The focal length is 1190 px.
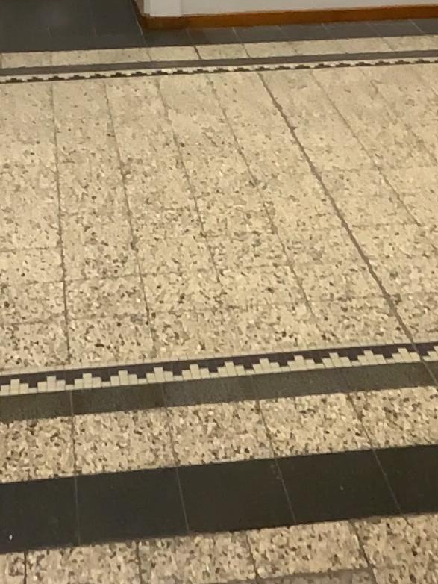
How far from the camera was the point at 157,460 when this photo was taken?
7.99ft

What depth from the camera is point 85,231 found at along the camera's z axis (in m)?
3.33

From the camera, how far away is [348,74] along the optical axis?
4563mm

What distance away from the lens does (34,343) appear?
2822 mm

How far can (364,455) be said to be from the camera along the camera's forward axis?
8.04 feet

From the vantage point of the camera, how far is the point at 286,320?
2.92m

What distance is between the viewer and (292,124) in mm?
4060

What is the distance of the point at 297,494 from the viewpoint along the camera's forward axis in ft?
7.67
